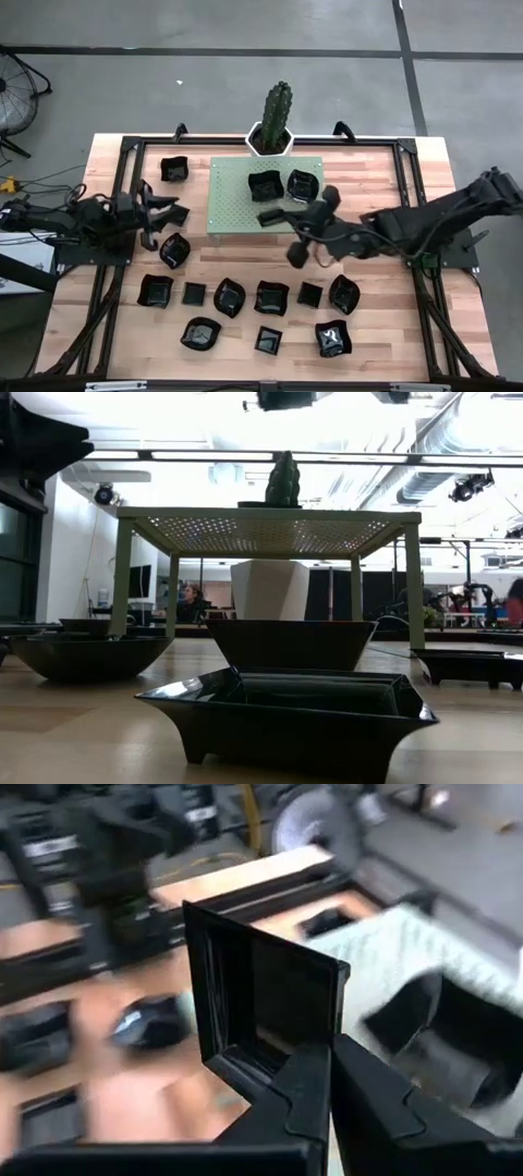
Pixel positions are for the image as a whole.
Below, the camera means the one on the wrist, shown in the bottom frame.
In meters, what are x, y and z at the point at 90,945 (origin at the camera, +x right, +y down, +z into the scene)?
(-0.227, -0.046, 0.582)

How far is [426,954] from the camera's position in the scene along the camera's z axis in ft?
1.140

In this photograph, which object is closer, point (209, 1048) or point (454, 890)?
point (209, 1048)

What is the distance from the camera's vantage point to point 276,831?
1951 mm

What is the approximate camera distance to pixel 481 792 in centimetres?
338.1

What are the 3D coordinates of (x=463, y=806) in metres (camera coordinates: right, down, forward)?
(1.576, -1.352, 3.162)

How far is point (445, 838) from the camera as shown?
2.783m

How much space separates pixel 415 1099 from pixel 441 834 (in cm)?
318.1

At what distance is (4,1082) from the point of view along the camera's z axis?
46.1 centimetres

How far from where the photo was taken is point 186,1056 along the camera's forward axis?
0.472 metres

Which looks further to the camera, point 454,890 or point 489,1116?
point 454,890

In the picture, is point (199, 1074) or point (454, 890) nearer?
point (199, 1074)

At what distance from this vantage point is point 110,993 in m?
0.557

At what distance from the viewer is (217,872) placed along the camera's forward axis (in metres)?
0.782

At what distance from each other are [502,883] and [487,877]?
9.8cm

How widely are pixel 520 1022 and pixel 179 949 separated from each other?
47.0cm

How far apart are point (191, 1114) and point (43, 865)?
0.839 ft
